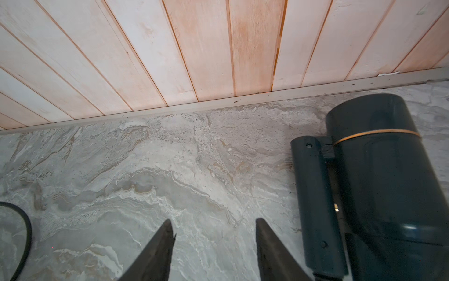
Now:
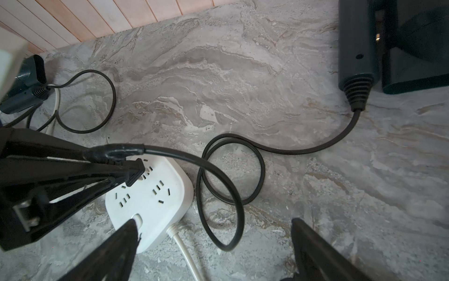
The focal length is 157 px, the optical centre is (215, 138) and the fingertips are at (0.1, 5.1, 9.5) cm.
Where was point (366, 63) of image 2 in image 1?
[334, 261]
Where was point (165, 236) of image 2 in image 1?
out of view
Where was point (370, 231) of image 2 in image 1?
out of view
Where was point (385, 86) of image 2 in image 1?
out of view
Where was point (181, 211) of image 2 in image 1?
out of view
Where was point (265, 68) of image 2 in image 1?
[223, 213]
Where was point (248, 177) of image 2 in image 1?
out of view
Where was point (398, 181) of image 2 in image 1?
out of view
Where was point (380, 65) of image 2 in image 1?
[346, 249]
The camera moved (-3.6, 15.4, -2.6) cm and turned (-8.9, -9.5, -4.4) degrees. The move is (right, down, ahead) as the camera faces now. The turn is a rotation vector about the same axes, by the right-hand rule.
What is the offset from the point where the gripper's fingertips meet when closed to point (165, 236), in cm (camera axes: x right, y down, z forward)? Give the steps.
Same point in image 1: out of view, so can't triangulate
Depth by eye ≈ 18.6 cm
Right of the camera ≈ -5.9 cm
Down from the camera ≈ 10.8 cm
From the fingertips = (right, down, depth) − fingertips = (-5.9, 10.8, 18.6) − (0.1, 5.1, 9.5) = (-6.0, 5.7, 9.1) cm
If I closed now, would that point be between the fingertips? no
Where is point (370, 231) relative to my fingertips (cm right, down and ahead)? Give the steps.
Same point in image 1: out of view, so can't triangulate
Depth by eye ≈ 14.3 cm
Right of the camera ≈ 14.2 cm
Down from the camera ≈ 7.9 cm
From the fingertips = (right, down, depth) − fingertips = (14.2, 7.9, 14.3) − (0.1, 5.1, 9.5) = (14.1, 2.8, 4.8) cm
If I closed now, would that point be between the fingertips? no
